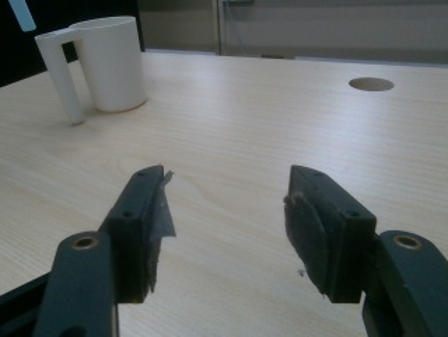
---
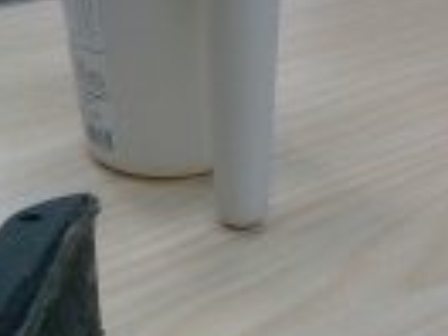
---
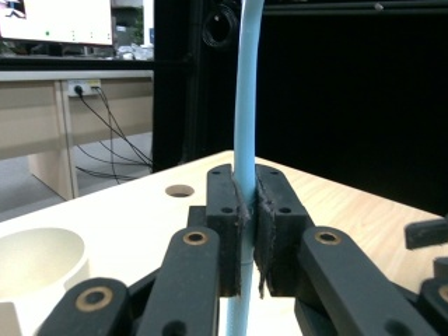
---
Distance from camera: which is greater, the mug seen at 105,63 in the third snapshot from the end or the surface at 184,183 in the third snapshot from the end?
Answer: mug seen at 105,63 in the third snapshot from the end
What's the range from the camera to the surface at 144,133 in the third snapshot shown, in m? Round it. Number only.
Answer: 1.88
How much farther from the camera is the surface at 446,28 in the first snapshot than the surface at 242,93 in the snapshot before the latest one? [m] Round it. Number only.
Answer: 1.06
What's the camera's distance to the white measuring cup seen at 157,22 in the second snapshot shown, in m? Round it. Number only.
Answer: 0.24
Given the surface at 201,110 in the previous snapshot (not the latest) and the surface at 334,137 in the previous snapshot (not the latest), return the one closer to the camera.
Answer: surface at 201,110 in the previous snapshot (not the latest)
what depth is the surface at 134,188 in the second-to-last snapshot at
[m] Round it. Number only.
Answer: 0.26
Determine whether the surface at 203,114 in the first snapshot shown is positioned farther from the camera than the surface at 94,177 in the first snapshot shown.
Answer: Yes.
